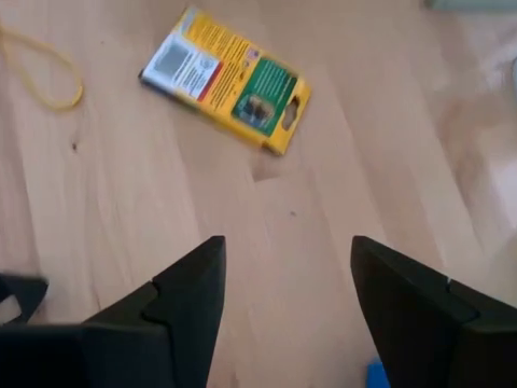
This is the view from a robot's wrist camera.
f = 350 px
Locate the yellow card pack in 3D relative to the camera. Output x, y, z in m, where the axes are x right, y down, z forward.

[-0.036, -0.090, 0.254]

